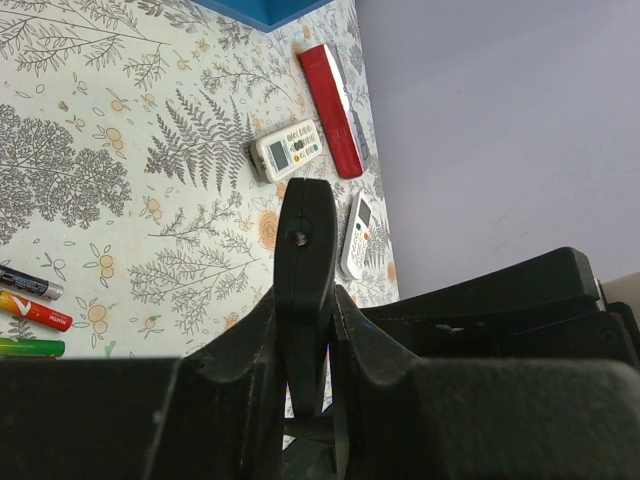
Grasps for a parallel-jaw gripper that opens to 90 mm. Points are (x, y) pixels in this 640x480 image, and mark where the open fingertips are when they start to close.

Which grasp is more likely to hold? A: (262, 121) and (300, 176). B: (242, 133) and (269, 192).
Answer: A

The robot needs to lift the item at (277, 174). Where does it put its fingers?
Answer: [[272, 121], [292, 177]]

